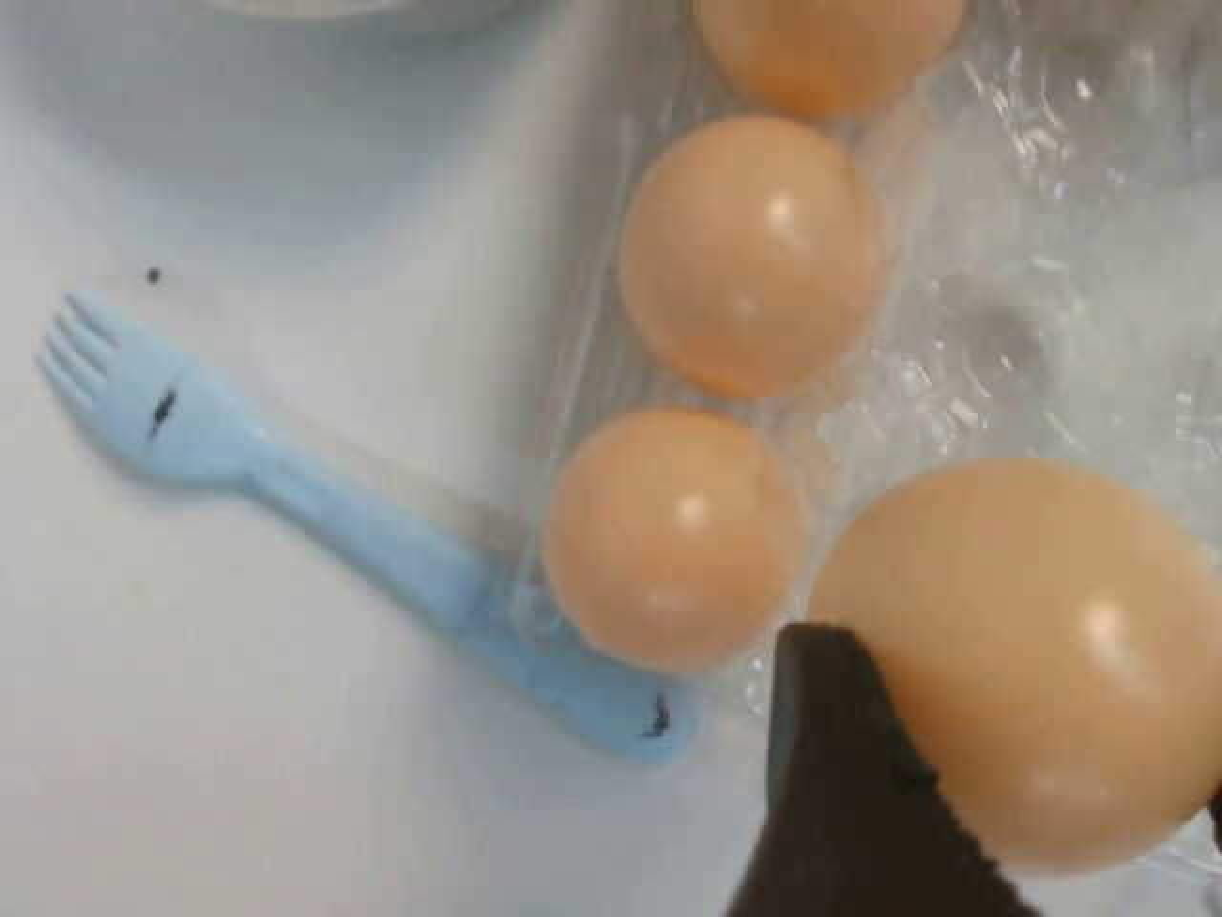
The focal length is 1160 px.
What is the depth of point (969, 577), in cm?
12.0
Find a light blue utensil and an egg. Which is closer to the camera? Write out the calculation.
Light blue utensil: pixel (142, 396), depth ≈ 25.9 cm
Egg: pixel (1033, 606), depth ≈ 11.6 cm
Comparison: 11.6 < 25.9
Answer: egg
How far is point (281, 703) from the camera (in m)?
0.26
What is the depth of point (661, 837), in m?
0.25
